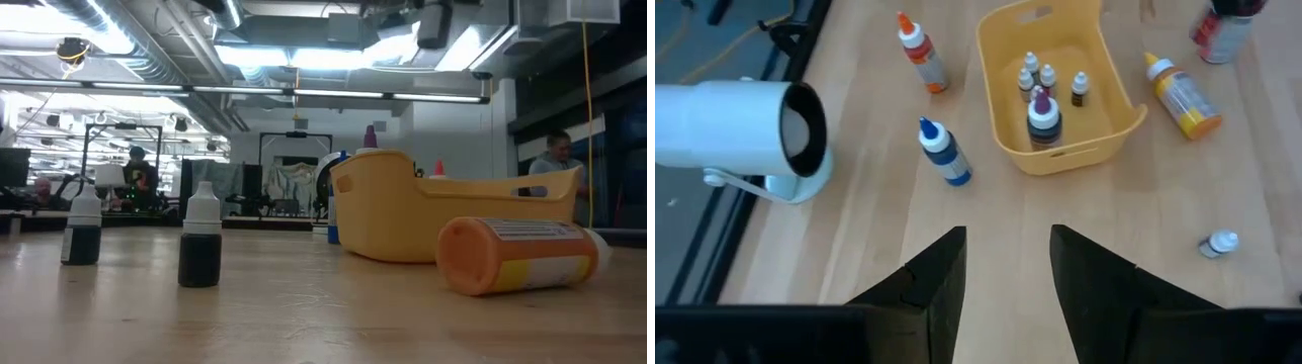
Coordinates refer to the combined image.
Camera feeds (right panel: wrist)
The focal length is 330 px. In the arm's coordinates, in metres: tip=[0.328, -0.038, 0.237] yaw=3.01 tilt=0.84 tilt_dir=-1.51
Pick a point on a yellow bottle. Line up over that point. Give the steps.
Yellow bottle: at (1181, 95)
Going straight down, the gripper lands at: (1045, 314)
Error right in the image ≈ 0.163 m
Error up in the image ≈ 0.211 m
Image right, in the arm's axes = (cos(yaw), sin(yaw)) = (cos(3.01), sin(3.01)) = (-0.991, 0.131)
Image up, in the arm's axes = (-sin(yaw), cos(yaw)) = (-0.131, -0.991)
Move = error right × image right + error up × image up = 0.163 × (-0.991, 0.131) + 0.211 × (-0.131, -0.991) = (-0.189, -0.188) m
Goal = tip + move = (0.328, -0.038) + (-0.189, -0.188) = (0.139, -0.226) m
Length of the move = √((-0.189)² + (-0.188)²) = 0.267 m
Already lined up (within 0.02 m)? 0.267 ≥ 0.02, so no
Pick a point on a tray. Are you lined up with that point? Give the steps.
Tray: at (1099, 74)
Going straight down, the gripper lands at: (1045, 314)
Error right in the image ≈ 0.088 m
Error up in the image ≈ 0.265 m
Image right, in the arm's axes = (cos(yaw), sin(yaw)) = (cos(3.01), sin(3.01)) = (-0.991, 0.131)
Image up, in the arm's axes = (-sin(yaw), cos(yaw)) = (-0.131, -0.991)
Move = error right × image right + error up × image up = 0.088 × (-0.991, 0.131) + 0.265 × (-0.131, -0.991) = (-0.122, -0.251) m
Goal = tip + move = (0.328, -0.038) + (-0.122, -0.251) = (0.206, -0.289) m
Length of the move = √((-0.122)² + (-0.251)²) = 0.279 m
Lined up (within 0.02 m)? 0.279 ≥ 0.02, so no
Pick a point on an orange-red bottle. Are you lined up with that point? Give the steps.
Orange-red bottle: at (921, 52)
Going straight down, the gripper lands at: (1045, 314)
Error right in the image ≈ -0.121 m
Error up in the image ≈ 0.294 m
Image right, in the arm's axes = (cos(yaw), sin(yaw)) = (cos(3.01), sin(3.01)) = (-0.991, 0.131)
Image up, in the arm's axes = (-sin(yaw), cos(yaw)) = (-0.131, -0.991)
Move = error right × image right + error up × image up = -0.121 × (-0.991, 0.131) + 0.294 × (-0.131, -0.991) = (0.081, -0.307) m
Goal = tip + move = (0.328, -0.038) + (0.081, -0.307) = (0.409, -0.345) m
Length of the move = √(0.081² + (-0.307)²) = 0.318 m
Lined up (within 0.02 m)? 0.318 ≥ 0.02, so no
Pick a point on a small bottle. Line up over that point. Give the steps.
Small bottle: at (1218, 244)
Going straight down, the gripper lands at: (1045, 314)
Error right in the image ≈ 0.156 m
Error up in the image ≈ 0.051 m
Image right, in the arm's axes = (cos(yaw), sin(yaw)) = (cos(3.01), sin(3.01)) = (-0.991, 0.131)
Image up, in the arm's axes = (-sin(yaw), cos(yaw)) = (-0.131, -0.991)
Move = error right × image right + error up × image up = 0.156 × (-0.991, 0.131) + 0.051 × (-0.131, -0.991) = (-0.161, -0.030) m
Goal = tip + move = (0.328, -0.038) + (-0.161, -0.030) = (0.167, -0.068) m
Length of the move = √((-0.161)² + (-0.030)²) = 0.164 m
Already lined up (within 0.02 m)? 0.164 ≥ 0.02, so no
